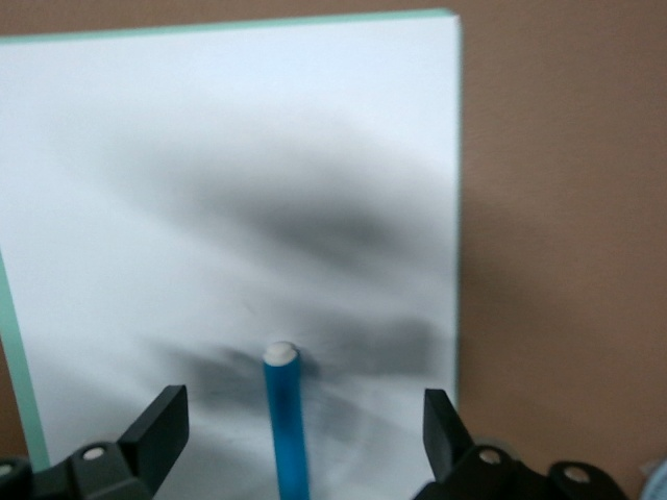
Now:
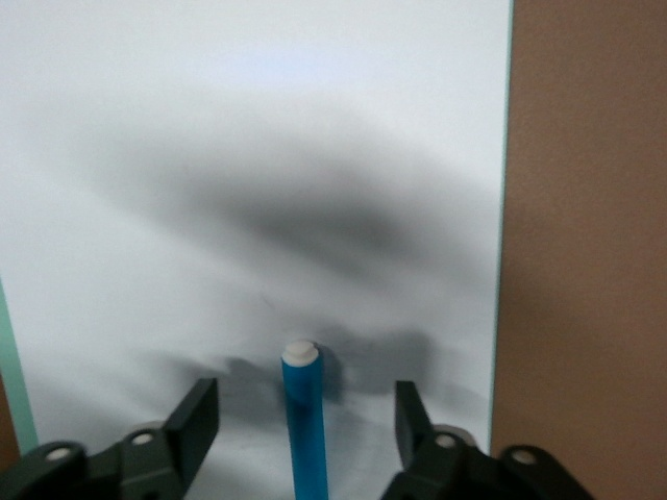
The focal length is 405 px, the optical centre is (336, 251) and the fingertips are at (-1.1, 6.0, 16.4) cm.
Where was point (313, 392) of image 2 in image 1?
[291, 391]
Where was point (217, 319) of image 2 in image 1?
[208, 312]
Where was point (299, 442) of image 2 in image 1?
[281, 437]
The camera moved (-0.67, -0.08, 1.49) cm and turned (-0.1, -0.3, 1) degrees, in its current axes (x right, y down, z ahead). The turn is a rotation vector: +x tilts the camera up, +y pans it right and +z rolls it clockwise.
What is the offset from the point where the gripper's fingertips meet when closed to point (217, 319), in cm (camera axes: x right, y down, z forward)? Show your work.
Match in image 1: (208, 312)
Lens distortion: small
Corrected for the turn = (208, 312) rotated by (0.1, 0.3, -1) degrees = (211, 313)
Shift in x = 211 - 217 = -6 px, too small to triangulate
Depth: about 17.3 cm
Right of the camera = (x - centre x) * depth / focal length = (217 - 336) * 17.3 / 405 = -5.1 cm
Down from the camera = (y - centre y) * depth / focal length = (319 - 251) * 17.3 / 405 = 2.9 cm
Offset = (right, down, depth) - fingertips = (-5.1, 2.9, 17.3) - (-1.1, 6.0, 16.4) = (-4.0, -3.1, 0.9) cm
Is that point where the fingertips would close? no
